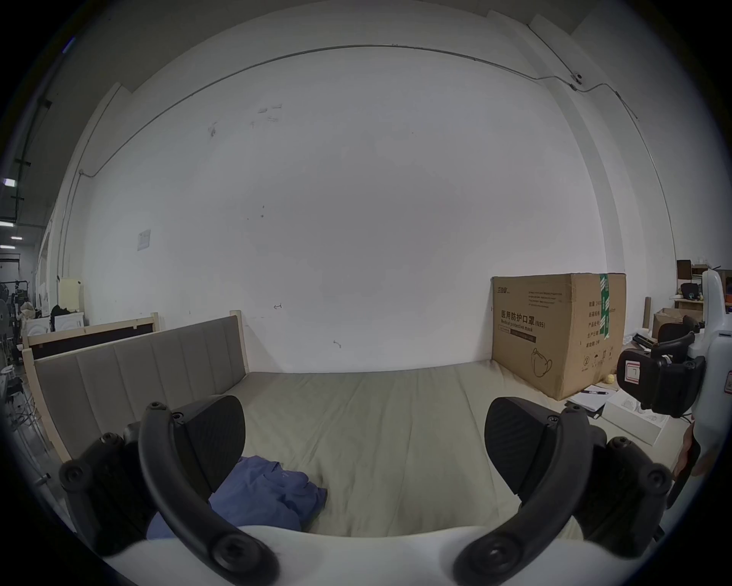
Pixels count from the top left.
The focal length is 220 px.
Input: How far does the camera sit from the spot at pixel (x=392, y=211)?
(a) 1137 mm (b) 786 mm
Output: a
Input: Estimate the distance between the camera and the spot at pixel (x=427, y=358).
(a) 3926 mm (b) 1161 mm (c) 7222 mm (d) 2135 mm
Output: b
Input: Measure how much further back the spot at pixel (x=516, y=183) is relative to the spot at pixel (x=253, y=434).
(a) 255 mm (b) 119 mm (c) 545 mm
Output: c
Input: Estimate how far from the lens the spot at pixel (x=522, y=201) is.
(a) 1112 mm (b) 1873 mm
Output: a
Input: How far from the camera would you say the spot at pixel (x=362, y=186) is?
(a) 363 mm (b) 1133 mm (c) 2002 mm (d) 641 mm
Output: b
